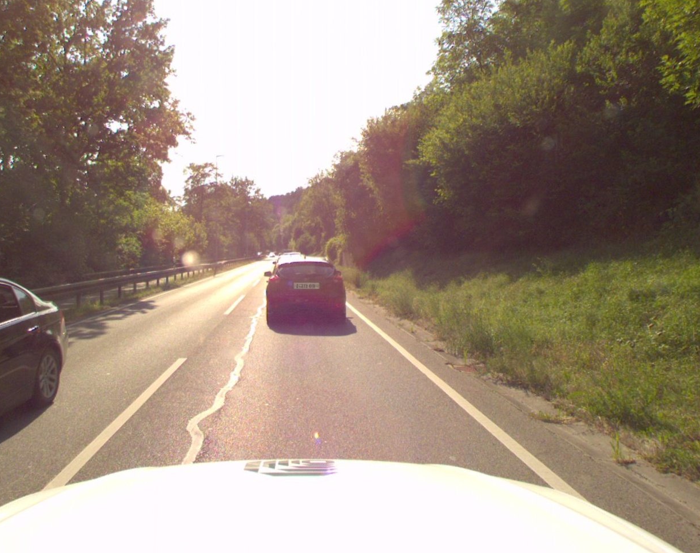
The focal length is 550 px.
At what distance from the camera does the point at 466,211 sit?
58.8 feet

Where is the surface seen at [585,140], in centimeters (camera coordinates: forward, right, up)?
(1483, 586, 344)

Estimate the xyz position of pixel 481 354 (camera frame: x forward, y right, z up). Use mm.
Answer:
(7514, 1647, -990)

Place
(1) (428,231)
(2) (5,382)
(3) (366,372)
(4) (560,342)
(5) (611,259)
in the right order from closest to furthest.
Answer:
(2) (5,382)
(3) (366,372)
(4) (560,342)
(5) (611,259)
(1) (428,231)

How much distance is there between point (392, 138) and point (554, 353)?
59.4 feet

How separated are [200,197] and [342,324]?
222 ft

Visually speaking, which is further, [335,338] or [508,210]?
[508,210]

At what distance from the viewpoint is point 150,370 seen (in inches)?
281

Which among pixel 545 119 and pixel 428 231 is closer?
pixel 545 119

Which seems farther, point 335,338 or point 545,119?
point 545,119

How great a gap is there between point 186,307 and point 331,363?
362 inches

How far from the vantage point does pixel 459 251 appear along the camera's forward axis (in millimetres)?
21952

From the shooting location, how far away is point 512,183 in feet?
52.2

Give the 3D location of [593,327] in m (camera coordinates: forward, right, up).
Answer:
(8.49, 3.40, -0.71)

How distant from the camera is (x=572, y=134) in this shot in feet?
46.6

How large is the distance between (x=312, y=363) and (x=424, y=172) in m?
15.0

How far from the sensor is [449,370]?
732 centimetres

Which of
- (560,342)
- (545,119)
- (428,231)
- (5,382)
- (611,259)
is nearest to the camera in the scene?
(5,382)

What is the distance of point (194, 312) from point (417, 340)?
7069mm

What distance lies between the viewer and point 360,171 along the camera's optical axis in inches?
1320

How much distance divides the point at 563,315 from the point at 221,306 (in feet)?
31.8

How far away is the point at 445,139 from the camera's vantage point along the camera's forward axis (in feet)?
60.6

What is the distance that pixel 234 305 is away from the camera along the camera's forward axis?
52.6 feet
